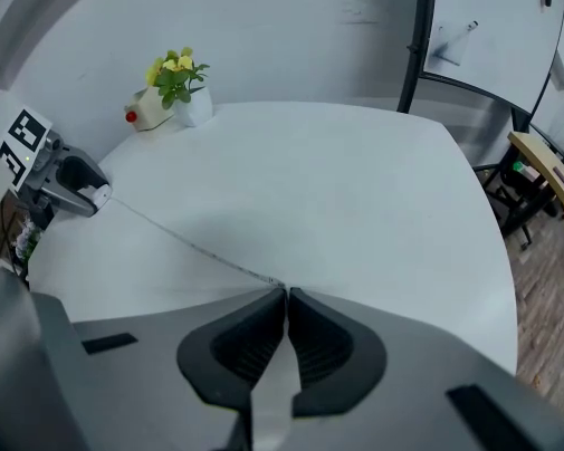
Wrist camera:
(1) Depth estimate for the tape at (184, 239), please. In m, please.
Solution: 0.154 m
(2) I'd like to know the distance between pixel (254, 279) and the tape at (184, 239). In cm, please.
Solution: 8.2 cm
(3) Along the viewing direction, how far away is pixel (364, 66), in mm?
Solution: 454 mm
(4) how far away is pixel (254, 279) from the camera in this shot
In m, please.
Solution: 0.127 m
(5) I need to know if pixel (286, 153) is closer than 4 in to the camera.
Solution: No
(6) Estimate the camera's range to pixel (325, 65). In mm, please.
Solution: 456 mm
